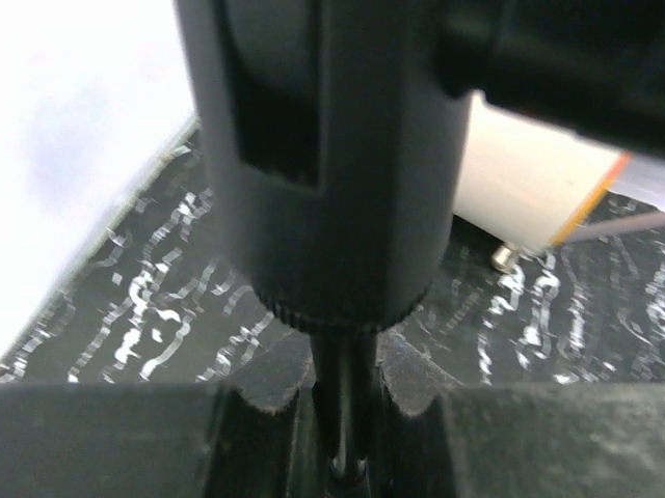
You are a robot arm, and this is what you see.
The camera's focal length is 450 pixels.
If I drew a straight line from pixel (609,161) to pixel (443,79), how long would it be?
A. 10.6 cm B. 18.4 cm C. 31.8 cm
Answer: C.
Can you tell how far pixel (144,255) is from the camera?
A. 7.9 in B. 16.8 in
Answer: B.
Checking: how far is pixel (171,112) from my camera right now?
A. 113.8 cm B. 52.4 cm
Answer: B.
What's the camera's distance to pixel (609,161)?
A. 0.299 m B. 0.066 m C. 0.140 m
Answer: A.
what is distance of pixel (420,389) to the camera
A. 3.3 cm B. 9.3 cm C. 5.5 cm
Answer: A.
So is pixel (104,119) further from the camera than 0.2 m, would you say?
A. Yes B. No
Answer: A.
